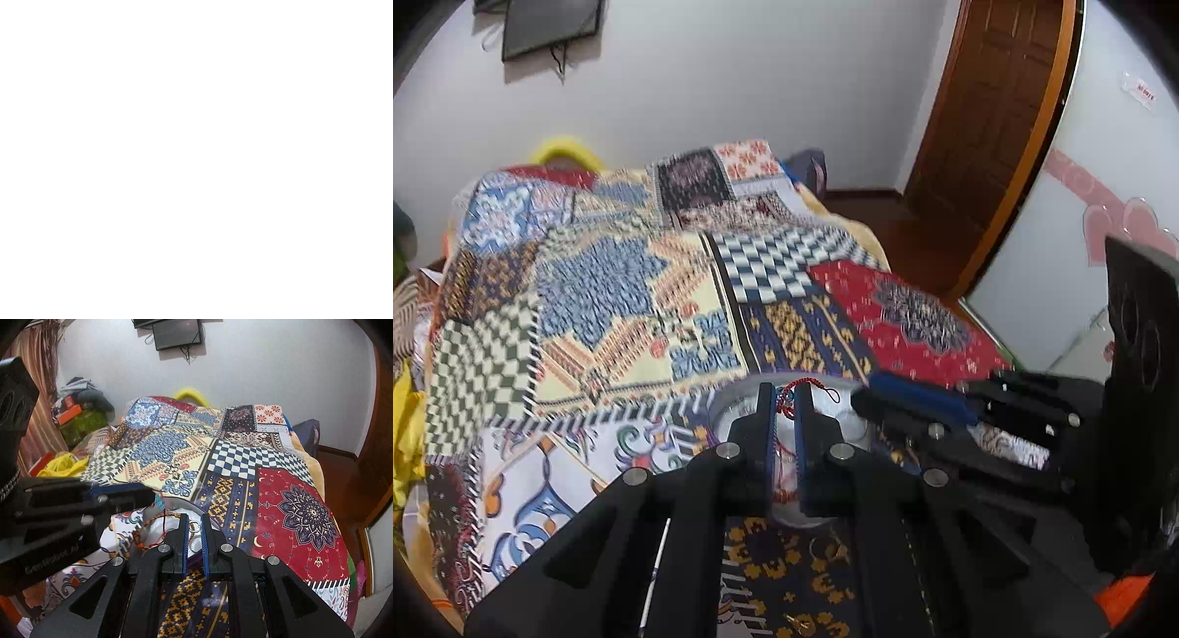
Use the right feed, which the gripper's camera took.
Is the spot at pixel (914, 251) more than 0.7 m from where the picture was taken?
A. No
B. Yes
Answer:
B.
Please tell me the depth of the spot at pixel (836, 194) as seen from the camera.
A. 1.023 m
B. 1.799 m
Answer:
B.
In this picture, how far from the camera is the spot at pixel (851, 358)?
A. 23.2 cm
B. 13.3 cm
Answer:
A.
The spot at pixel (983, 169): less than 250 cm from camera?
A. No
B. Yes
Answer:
B.
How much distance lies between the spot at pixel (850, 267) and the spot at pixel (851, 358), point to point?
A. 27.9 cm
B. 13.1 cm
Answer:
B.
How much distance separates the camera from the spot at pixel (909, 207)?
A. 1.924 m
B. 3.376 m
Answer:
A.
